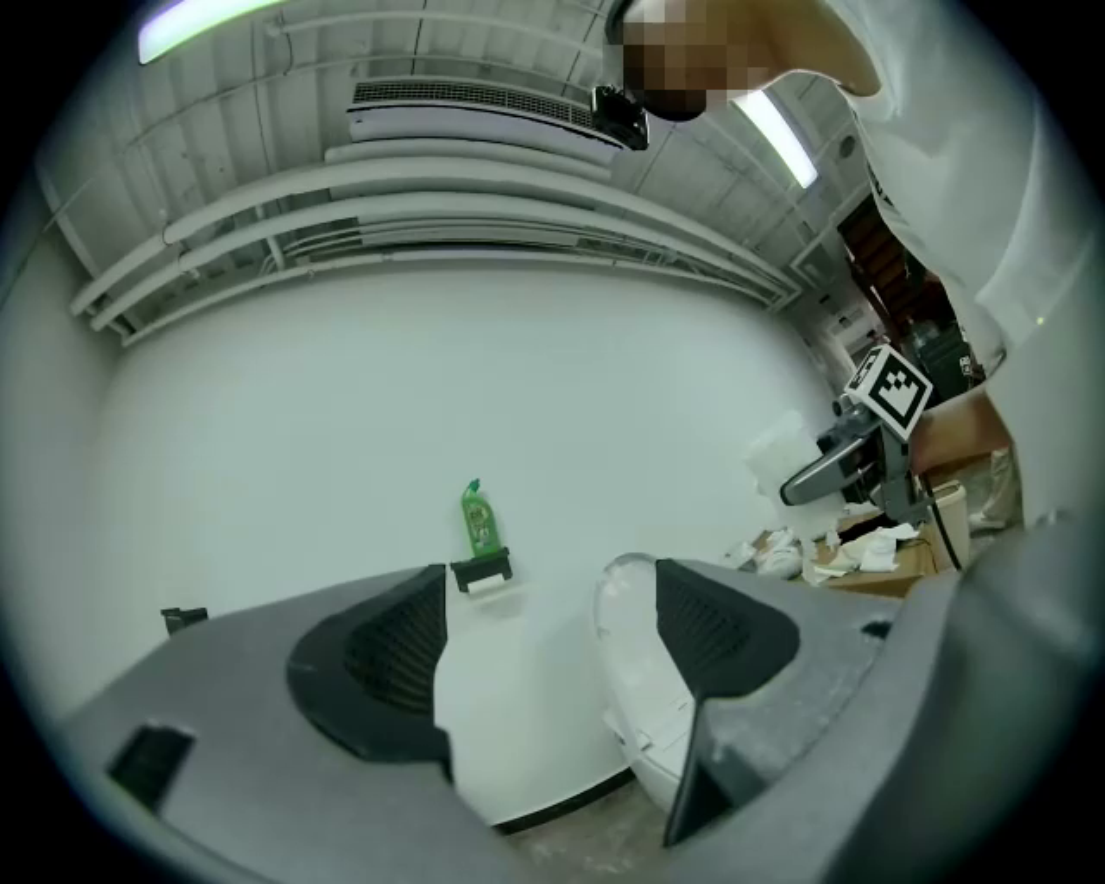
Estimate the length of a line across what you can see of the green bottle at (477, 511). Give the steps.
Physical size ~ 22.4 cm
Edges: (470, 484), (488, 554)
Apparent size = sqrt((488 - 470)**2 + (554 - 484)**2) = 72 px
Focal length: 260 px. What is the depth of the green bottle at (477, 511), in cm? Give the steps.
Depth = focal length * physical size / apparent size = 260 * 22.4 / 72 = 80.9 cm
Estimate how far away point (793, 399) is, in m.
1.820
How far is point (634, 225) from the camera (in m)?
1.272
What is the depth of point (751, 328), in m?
2.050
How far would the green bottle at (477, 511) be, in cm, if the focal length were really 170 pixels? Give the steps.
Depth = focal length * physical size / apparent size = 170 * 22.4 / 72 = 52.9 cm
